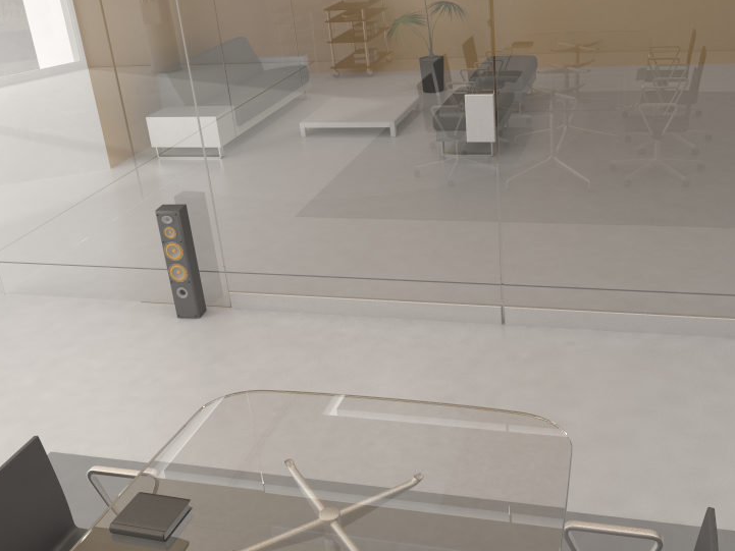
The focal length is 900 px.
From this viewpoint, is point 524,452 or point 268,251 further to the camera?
point 268,251

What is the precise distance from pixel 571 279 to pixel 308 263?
5.04 ft

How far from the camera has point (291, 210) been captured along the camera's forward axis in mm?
5241

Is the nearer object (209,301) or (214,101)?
(214,101)

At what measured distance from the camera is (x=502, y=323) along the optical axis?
5.13 m

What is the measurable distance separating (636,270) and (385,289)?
4.67 feet

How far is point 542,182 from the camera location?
4707mm

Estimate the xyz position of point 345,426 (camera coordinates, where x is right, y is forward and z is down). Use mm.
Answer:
(-75, 3043, 509)

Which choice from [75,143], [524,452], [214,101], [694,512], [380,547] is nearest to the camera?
[380,547]

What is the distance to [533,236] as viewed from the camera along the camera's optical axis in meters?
4.85

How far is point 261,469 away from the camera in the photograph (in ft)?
9.41

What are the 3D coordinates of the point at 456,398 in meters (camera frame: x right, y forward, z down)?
(0.44, 4.47, 0.61)

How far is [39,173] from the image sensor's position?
570cm

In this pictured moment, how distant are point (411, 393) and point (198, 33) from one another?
2261mm

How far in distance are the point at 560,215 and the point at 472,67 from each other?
2.95 ft

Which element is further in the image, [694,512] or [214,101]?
[214,101]

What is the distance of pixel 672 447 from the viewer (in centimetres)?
393

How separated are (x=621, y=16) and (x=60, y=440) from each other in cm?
339

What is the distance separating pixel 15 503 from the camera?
2910mm

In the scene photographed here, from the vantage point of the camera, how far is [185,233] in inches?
212

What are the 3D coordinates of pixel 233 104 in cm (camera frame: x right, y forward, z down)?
(-74, 507, -95)

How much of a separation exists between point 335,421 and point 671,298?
2.44m

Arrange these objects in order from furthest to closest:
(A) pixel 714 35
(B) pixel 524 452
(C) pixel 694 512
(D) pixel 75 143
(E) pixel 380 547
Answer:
(D) pixel 75 143
(A) pixel 714 35
(C) pixel 694 512
(B) pixel 524 452
(E) pixel 380 547
